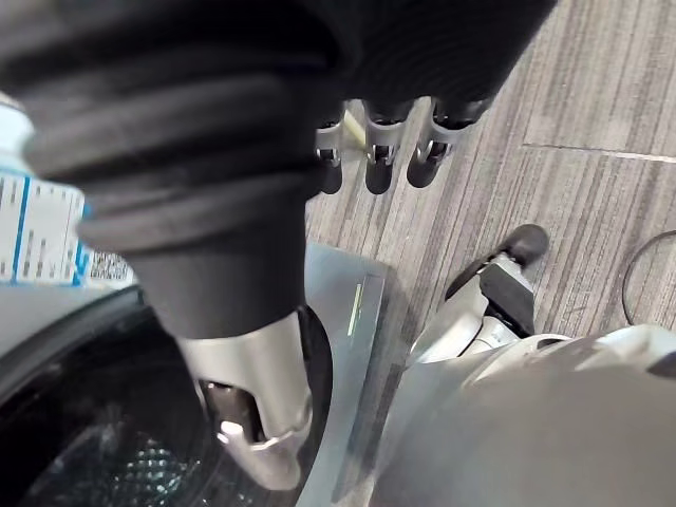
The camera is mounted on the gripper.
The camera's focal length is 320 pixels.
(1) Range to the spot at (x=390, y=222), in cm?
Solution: 68.2 cm
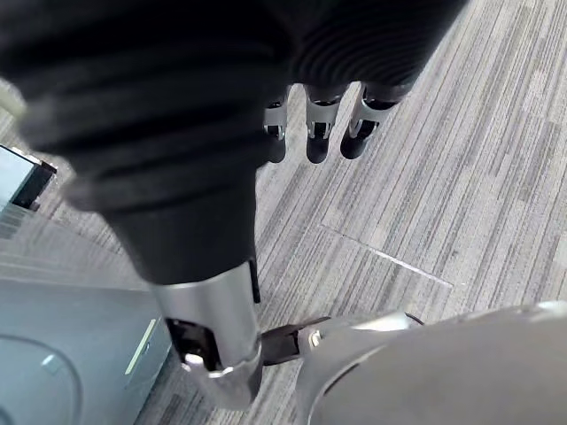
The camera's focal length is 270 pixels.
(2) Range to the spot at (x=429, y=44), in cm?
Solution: 7.6 cm
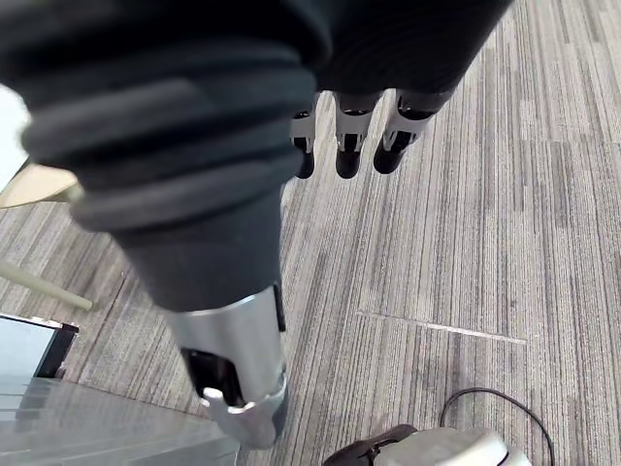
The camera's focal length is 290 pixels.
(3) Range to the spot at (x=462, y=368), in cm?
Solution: 54.2 cm
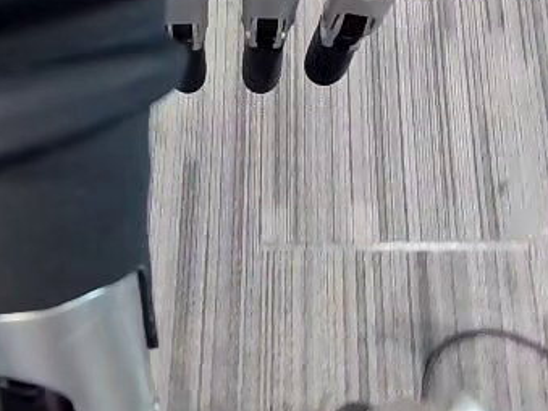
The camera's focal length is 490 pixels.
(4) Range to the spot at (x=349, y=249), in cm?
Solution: 64.0 cm
